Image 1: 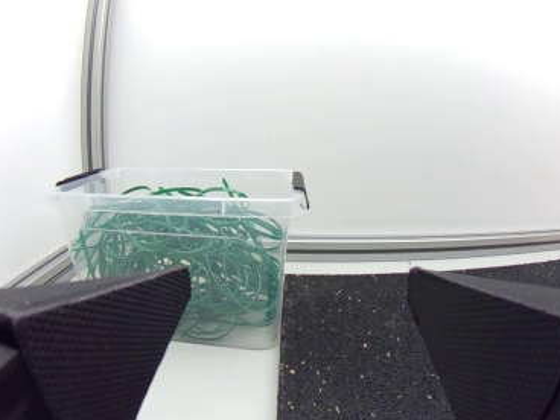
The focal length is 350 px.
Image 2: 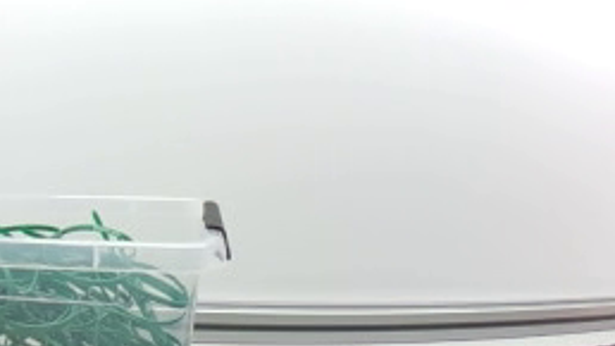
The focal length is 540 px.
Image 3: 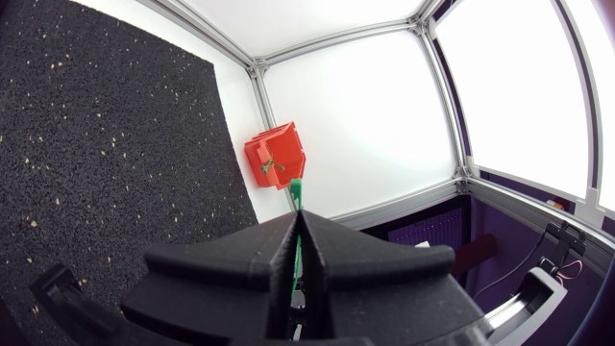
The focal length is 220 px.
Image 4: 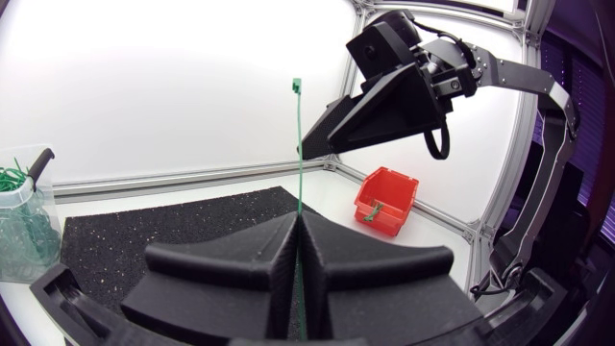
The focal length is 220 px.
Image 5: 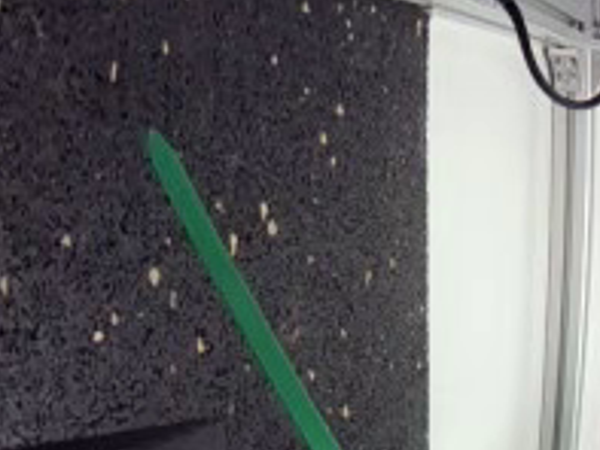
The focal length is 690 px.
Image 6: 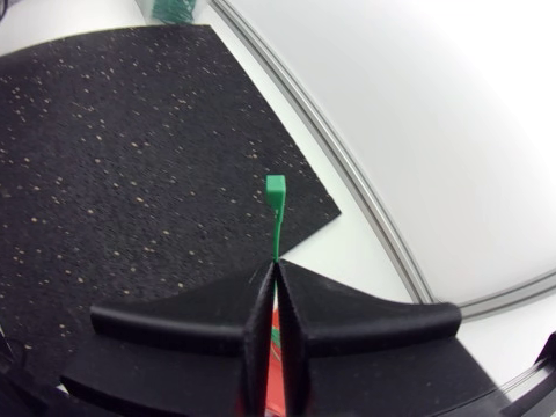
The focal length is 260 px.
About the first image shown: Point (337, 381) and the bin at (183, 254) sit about 19 centimeters from each other.
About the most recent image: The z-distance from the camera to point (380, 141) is 53 centimeters.
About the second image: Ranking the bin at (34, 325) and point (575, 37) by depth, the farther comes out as point (575, 37).
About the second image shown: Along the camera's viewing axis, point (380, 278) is 67 centimeters out.
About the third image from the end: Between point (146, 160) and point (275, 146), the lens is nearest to point (146, 160).
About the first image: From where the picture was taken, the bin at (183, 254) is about 32 centimeters away.
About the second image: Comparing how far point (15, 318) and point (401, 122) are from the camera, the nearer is point (15, 318).
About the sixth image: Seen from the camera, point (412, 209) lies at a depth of 53 centimeters.
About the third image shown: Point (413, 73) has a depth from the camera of 77 centimeters.
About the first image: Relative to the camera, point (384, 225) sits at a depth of 64 centimeters.
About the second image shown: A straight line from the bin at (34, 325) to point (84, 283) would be 5 centimeters long.
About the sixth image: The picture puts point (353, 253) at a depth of 51 centimeters.
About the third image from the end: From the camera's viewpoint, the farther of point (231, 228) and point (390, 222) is point (390, 222).
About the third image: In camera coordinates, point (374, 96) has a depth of 81 centimeters.
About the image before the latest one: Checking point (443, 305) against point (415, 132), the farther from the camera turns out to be point (443, 305).
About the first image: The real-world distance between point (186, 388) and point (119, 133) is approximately 51 centimeters.
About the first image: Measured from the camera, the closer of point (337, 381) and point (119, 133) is point (337, 381).
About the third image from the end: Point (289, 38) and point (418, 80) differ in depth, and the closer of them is point (418, 80).
